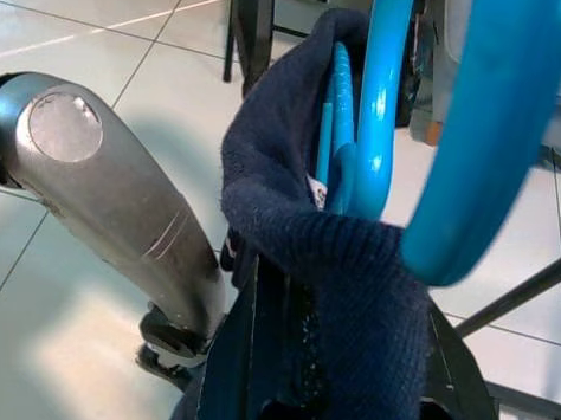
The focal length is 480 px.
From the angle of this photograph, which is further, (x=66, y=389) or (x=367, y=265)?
(x=66, y=389)

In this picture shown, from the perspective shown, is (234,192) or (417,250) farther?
(234,192)

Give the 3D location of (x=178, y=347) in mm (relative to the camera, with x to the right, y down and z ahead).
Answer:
(-118, 158, 556)

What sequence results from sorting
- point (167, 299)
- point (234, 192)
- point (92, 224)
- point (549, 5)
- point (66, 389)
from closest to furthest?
point (549, 5)
point (234, 192)
point (92, 224)
point (167, 299)
point (66, 389)

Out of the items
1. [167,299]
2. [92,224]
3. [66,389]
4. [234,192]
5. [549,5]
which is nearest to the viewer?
[549,5]

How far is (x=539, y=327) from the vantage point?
3.079ft

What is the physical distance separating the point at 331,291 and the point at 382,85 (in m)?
0.04

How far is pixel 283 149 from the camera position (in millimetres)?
98

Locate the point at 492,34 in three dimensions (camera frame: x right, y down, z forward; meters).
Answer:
(0.024, -0.020, 0.053)

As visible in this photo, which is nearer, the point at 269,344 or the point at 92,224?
the point at 269,344

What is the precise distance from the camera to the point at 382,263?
0.198 ft

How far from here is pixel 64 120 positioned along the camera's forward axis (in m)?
0.29

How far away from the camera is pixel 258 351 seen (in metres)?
0.07

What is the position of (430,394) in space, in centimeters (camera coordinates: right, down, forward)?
(2.0, 2.5, 6.6)

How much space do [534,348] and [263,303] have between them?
39.69 inches

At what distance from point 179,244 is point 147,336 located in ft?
0.71

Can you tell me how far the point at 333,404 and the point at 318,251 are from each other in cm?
1.9

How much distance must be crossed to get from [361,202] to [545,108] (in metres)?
0.03

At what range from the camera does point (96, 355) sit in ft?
2.83

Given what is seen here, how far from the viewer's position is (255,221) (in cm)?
7.5

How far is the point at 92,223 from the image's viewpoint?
33.3cm

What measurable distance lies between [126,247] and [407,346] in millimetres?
330

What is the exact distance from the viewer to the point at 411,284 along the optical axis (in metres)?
0.06
